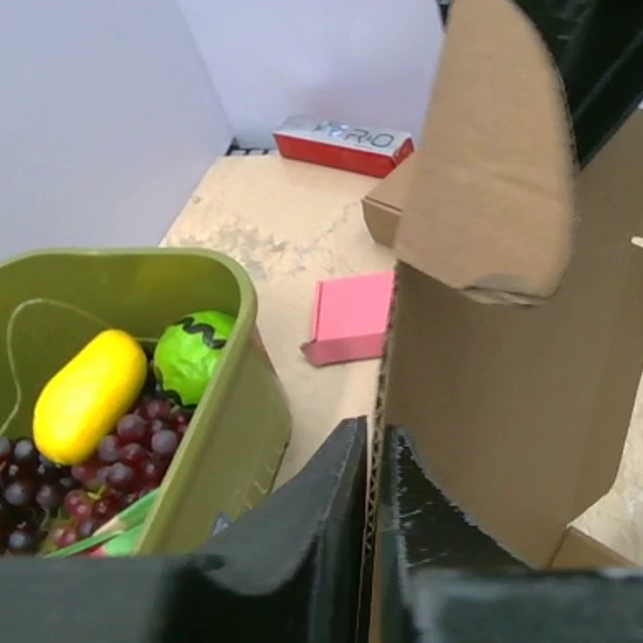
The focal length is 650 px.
To push the yellow mango-shaped fruit at (95, 389) closer to the cardboard rectangle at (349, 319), which way in the camera image should the gripper shove it, right or left? -> right
If the cardboard rectangle were nudged slightly to the right from the camera's view, would the cardboard rectangle and the yellow mango-shaped fruit at (95, 389) end up further apart or closer together? -> further apart
For the quickest grab of the box at (528, 266), should the gripper parked at the left or right edge of the picture be used? -> right
